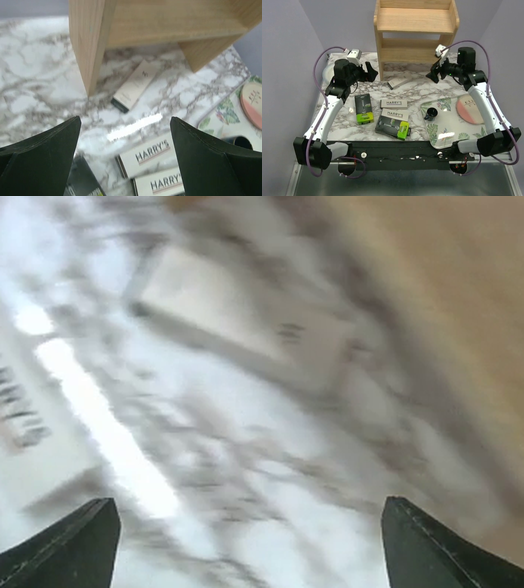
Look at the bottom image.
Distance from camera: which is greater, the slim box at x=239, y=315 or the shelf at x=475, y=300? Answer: The slim box.
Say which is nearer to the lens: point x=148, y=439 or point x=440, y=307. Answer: Point x=440, y=307.
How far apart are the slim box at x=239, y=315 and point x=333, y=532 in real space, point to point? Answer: 18.3 cm.
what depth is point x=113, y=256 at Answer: 49.5 cm.
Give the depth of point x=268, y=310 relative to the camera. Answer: 46.0 cm.
